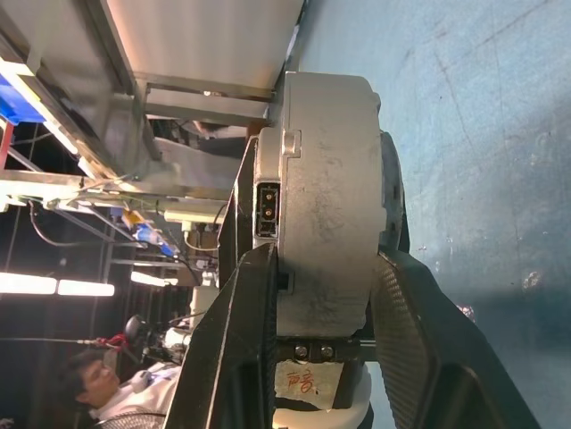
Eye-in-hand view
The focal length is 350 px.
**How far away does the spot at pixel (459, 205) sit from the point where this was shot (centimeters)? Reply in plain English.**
That's 19 centimeters.

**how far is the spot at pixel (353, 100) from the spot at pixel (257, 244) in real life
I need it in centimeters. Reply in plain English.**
Looks like 5 centimeters.

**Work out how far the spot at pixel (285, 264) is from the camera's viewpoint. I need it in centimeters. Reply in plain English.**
It's 9 centimeters away.

